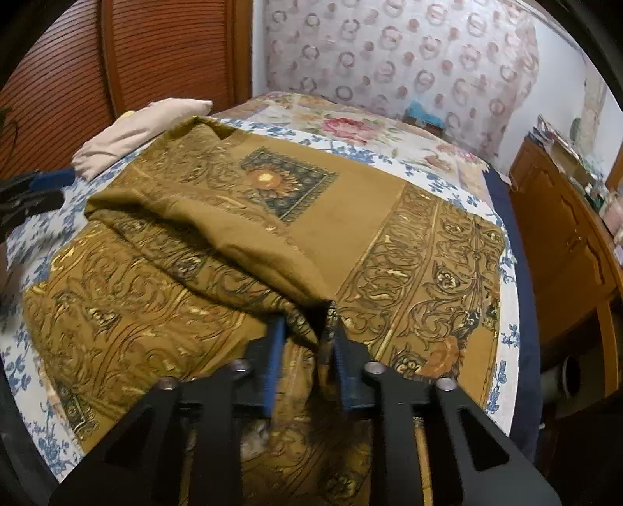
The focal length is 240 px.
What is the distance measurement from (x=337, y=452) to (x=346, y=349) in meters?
0.06

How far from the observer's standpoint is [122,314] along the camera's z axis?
9.4 cm

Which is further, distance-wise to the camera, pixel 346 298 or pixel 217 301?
pixel 346 298

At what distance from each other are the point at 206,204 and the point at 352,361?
122mm

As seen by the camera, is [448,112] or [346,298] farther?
[448,112]

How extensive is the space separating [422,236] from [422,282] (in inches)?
2.05

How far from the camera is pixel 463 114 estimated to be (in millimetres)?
1290

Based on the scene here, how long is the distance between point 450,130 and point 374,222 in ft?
6.25

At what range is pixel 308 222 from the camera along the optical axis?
19.0 cm

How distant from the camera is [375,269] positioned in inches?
6.11

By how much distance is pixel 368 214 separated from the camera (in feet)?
0.65

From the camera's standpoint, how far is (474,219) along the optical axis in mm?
191

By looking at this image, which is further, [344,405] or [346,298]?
[346,298]

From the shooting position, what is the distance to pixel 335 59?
1.43m

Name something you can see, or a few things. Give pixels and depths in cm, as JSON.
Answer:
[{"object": "cloth", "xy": [164, 280], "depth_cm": 12.5}]

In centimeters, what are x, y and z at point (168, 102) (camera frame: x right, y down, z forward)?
(-24.3, -27.9, 31.6)

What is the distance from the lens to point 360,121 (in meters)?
1.07

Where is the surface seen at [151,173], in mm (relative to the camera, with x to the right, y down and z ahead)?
(-147, -82, 190)
